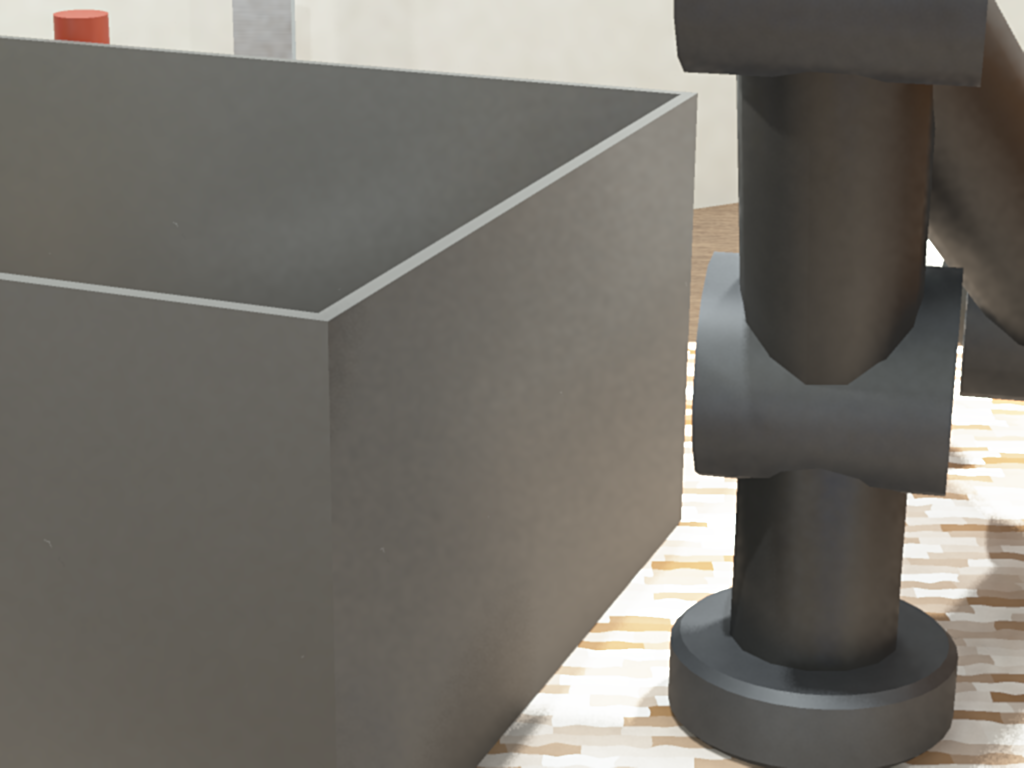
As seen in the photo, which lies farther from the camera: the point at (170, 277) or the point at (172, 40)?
point at (172, 40)

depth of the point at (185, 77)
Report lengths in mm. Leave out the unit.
1107

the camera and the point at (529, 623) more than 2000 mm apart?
No

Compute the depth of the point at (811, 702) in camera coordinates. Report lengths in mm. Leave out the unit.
831

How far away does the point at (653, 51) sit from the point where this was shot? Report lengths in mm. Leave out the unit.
5129

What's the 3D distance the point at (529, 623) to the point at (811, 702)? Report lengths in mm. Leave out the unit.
123

